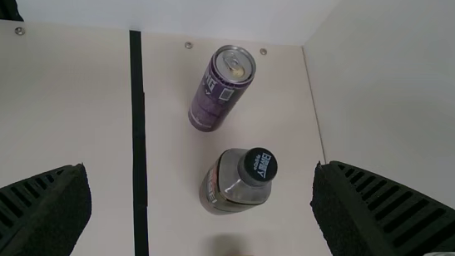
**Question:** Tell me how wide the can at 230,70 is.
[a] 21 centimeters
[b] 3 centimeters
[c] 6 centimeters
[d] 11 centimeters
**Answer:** c

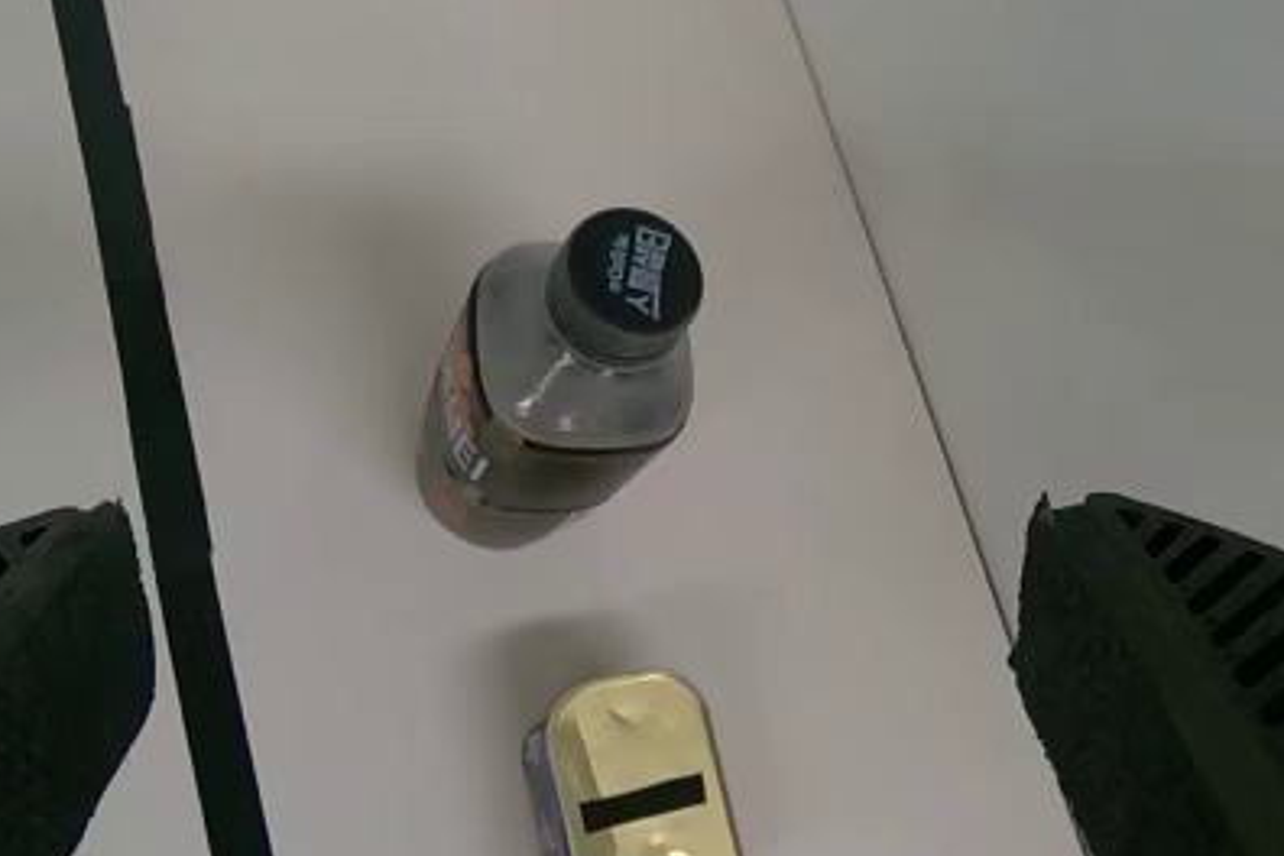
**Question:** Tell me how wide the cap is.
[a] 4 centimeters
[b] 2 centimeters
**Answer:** a

